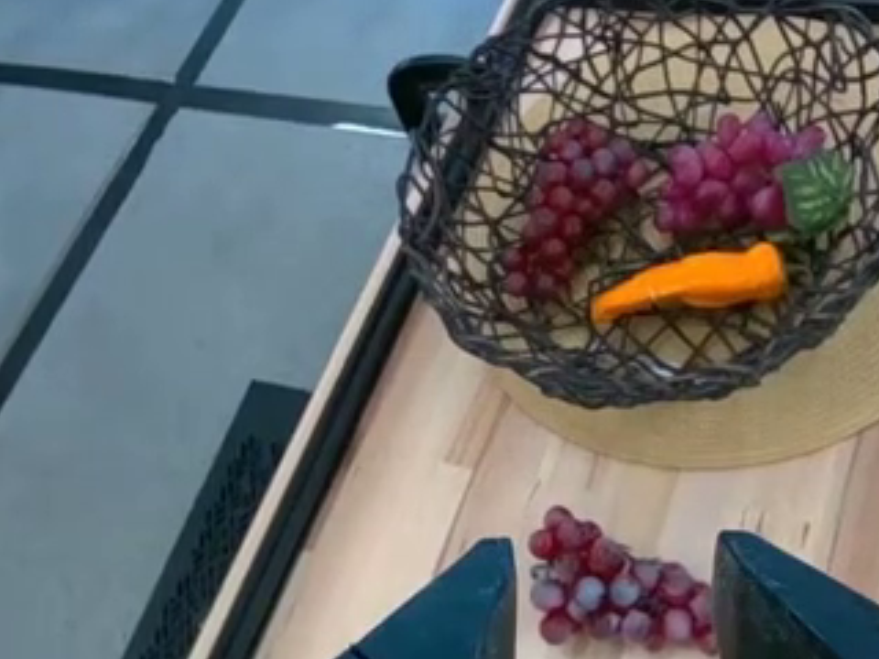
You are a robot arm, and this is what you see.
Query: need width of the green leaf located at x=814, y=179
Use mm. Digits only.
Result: 43
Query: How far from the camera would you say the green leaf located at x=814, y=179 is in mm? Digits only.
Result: 545
